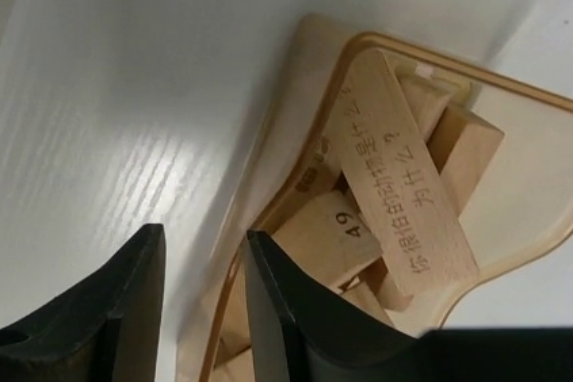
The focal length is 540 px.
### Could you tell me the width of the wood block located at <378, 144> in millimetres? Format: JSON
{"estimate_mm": 24}

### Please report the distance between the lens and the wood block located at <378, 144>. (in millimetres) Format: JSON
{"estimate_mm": 156}

